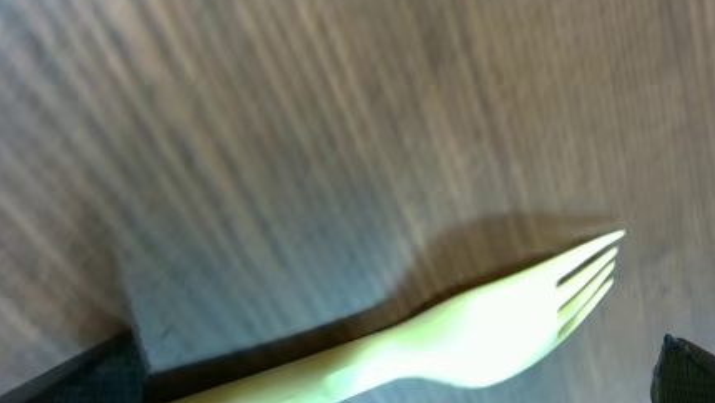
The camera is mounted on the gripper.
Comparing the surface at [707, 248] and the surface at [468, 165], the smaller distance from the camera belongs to the surface at [468, 165].
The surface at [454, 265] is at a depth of 12 centimetres.
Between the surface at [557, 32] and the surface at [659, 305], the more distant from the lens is the surface at [659, 305].
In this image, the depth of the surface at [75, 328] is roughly 10 centimetres.
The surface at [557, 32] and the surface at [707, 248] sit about 8 centimetres from each other.
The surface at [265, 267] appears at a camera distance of 10 centimetres.
